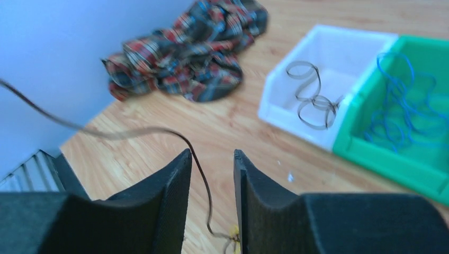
* **sideways alignment to the green plastic bin at pixel 415,166:** 0.204 metres right
* **the plaid shirt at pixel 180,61 side relative to gripper (left/right):** left
* **lateral correction for the white plastic bin at pixel 342,50:** 0.200 metres right
* **tool tip to the plaid shirt along axis:** 0.336 metres
